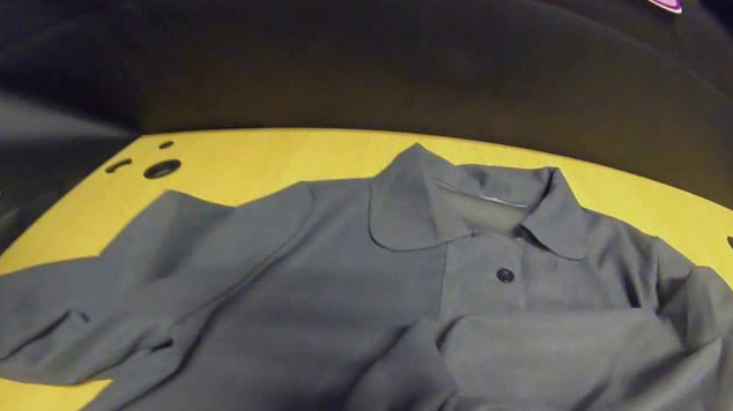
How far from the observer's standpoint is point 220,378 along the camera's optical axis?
0.185 m

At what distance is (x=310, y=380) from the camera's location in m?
0.188

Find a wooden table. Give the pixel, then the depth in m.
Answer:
(272, 163), 0.428 m

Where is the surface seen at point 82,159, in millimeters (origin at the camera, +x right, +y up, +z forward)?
(-439, 111, 468)

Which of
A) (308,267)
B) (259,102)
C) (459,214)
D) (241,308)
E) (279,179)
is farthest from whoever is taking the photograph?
(259,102)

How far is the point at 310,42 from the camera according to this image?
0.390m

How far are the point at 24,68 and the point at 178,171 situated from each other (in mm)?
324

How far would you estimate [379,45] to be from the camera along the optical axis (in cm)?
38.8

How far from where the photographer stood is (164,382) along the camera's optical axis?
0.580 ft

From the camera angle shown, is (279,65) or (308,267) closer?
(308,267)

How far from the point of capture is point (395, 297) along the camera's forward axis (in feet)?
0.839

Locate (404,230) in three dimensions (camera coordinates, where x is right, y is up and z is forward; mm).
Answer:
(33, -23, 322)

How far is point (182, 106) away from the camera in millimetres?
472

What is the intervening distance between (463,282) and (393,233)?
0.257 ft

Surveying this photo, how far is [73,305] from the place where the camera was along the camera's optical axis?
0.720 ft

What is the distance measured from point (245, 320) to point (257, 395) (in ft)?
0.216

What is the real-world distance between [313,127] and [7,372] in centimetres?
48.4

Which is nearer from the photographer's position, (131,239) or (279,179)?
(131,239)
